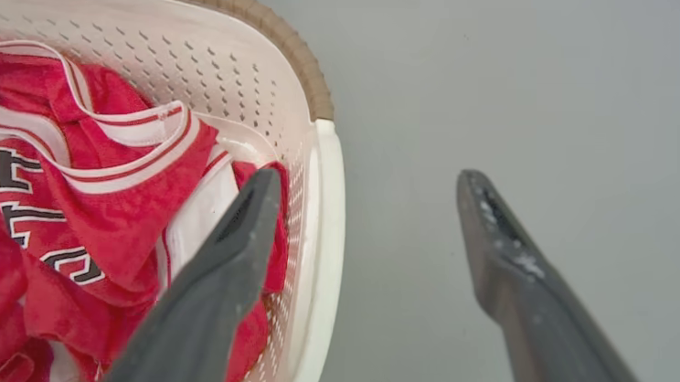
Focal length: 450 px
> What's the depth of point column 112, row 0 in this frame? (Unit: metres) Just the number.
0.227
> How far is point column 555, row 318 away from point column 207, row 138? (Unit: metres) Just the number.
0.283
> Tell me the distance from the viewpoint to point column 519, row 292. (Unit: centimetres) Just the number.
7.9
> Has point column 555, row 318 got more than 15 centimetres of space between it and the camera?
no
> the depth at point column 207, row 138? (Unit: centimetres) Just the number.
31.8
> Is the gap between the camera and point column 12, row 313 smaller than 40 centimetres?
yes
